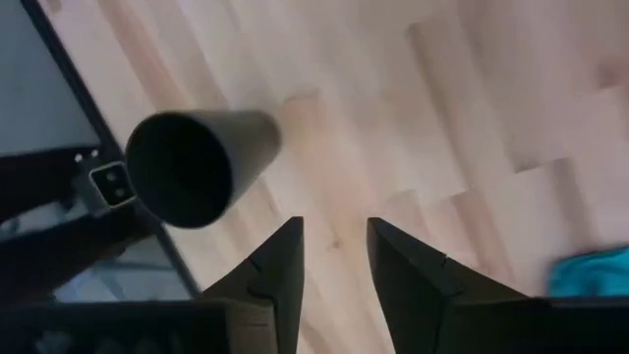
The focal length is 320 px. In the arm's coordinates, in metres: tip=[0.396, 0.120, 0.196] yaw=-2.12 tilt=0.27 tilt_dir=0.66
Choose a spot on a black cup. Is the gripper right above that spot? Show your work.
Black cup: pixel (200, 151)
Going straight down, the gripper lands at: (379, 141)
Gap right in the image ≈ -0.143 m
Gap up in the image ≈ -0.004 m
Image right, in the arm's axes = (cos(yaw), sin(yaw)) = (cos(-2.12), sin(-2.12)) = (-0.522, -0.853)
Image up, in the arm's axes = (-sin(yaw), cos(yaw)) = (0.853, -0.522)
Move = gap right × image right + gap up × image up = -0.143 × (-0.522, -0.853) + (-0.004) × (0.853, -0.522) = (0.071, 0.124) m
Target = tip + move = (0.396, 0.120) + (0.071, 0.124) = (0.467, 0.244) m
Length of the move = √(0.071² + 0.124²) = 0.143 m
Lined up (within 0.02 m)? 0.143 ≥ 0.02, so no
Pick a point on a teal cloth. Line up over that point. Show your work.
Teal cloth: pixel (591, 274)
Going straight down, the gripper lands at: (379, 141)
Gap right in the image ≈ 0.191 m
Gap up in the image ≈ -0.108 m
Image right, in the arm's axes = (cos(yaw), sin(yaw)) = (cos(-2.12), sin(-2.12)) = (-0.522, -0.853)
Image up, in the arm's axes = (-sin(yaw), cos(yaw)) = (0.853, -0.522)
Move = gap right × image right + gap up × image up = 0.191 × (-0.522, -0.853) + (-0.108) × (0.853, -0.522) = (-0.192, -0.107) m
Target = tip + move = (0.396, 0.120) + (-0.192, -0.107) = (0.204, 0.013) m
Length of the move = √((-0.192)² + (-0.107)²) = 0.220 m
Lined up already (within 0.02 m)? 0.220 ≥ 0.02, so no
